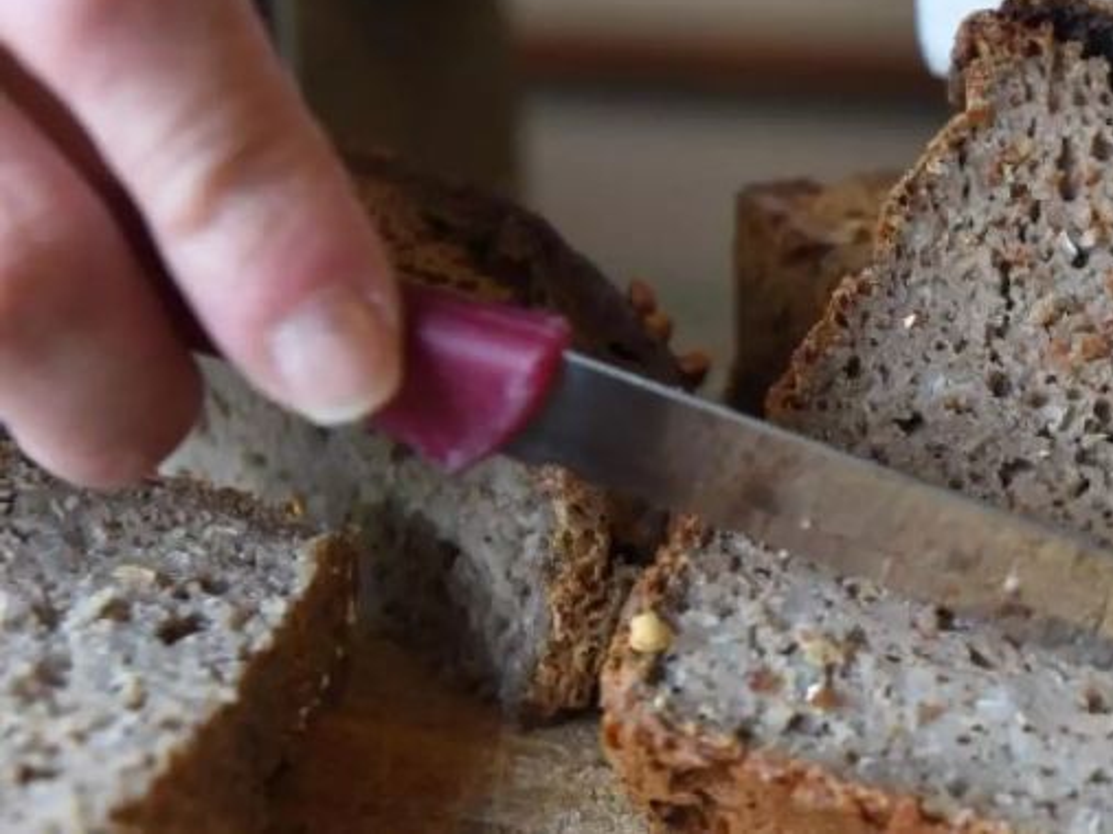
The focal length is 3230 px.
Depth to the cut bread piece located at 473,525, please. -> Roughly 41.2 centimeters.
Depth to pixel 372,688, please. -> Roughly 41.7 centimeters.
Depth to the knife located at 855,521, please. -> Roughly 37.9 centimeters.
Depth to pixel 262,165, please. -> Roughly 33.9 centimeters.
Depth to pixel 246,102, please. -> Roughly 33.8 centimeters.
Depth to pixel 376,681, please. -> Roughly 41.8 centimeters.
